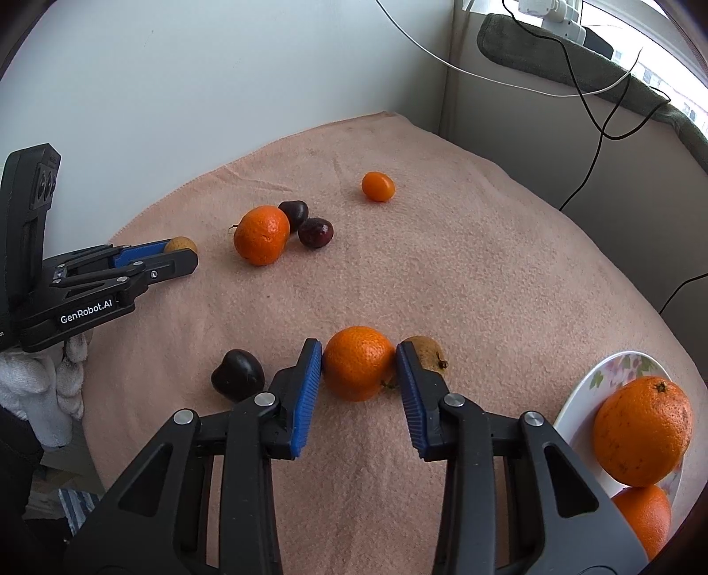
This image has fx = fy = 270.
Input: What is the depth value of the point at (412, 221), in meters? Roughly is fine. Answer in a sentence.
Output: The distance between the lens and the point at (412, 221) is 0.21 m.
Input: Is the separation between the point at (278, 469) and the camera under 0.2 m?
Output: Yes.
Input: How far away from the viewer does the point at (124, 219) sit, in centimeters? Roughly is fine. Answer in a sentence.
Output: The point at (124, 219) lies at roughly 20 cm from the camera.
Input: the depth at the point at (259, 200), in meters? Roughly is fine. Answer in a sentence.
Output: The point at (259, 200) is at a depth of 0.23 m.
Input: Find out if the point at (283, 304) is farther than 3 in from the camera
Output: Yes.
